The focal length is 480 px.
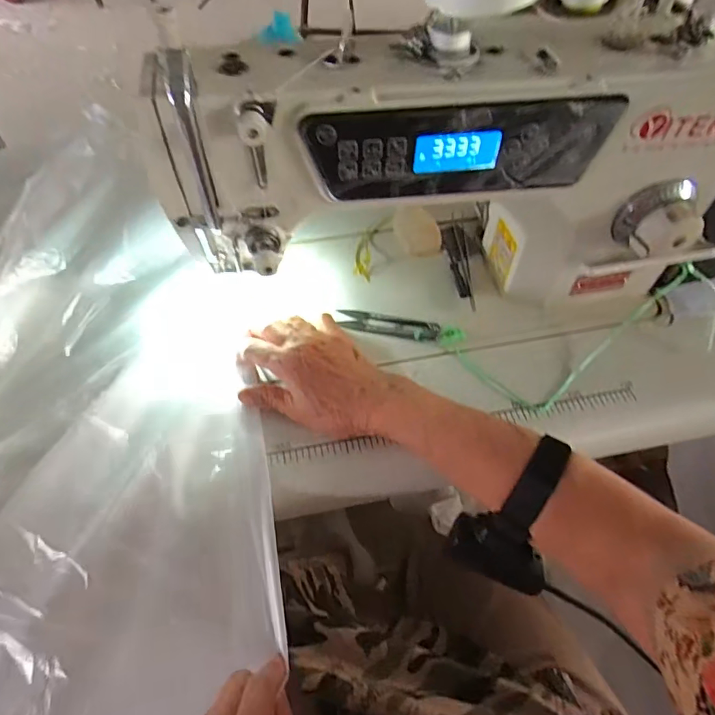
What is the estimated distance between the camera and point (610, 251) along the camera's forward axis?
39.1cm

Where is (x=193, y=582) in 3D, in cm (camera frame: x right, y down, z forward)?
(-11.6, 15.9, 34.0)

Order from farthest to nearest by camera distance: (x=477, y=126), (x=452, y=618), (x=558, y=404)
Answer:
1. (x=452, y=618)
2. (x=558, y=404)
3. (x=477, y=126)

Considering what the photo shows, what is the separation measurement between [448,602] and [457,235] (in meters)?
0.403

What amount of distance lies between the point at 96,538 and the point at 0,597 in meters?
0.064

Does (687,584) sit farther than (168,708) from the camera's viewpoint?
No

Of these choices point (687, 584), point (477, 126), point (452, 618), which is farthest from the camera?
point (452, 618)

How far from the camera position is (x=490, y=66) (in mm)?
303

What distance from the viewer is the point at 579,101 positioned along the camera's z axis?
0.974ft

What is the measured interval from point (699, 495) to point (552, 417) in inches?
15.78

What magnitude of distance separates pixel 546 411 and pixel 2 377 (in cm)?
45.7

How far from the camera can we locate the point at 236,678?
0.292m

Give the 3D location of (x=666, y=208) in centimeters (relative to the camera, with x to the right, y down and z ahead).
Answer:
(22.8, -11.0, 35.6)

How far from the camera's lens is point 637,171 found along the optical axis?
0.350 metres

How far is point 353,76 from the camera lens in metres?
0.288

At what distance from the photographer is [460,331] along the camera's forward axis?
17.26 inches

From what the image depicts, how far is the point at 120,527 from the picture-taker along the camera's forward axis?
343 millimetres

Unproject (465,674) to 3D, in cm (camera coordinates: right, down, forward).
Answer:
(9.4, 27.6, 42.3)

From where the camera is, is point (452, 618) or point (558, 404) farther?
point (452, 618)

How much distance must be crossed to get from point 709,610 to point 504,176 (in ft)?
0.899

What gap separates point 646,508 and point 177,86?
14.12 inches

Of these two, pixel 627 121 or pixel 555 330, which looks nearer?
pixel 627 121

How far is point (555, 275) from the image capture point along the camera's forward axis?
0.415m
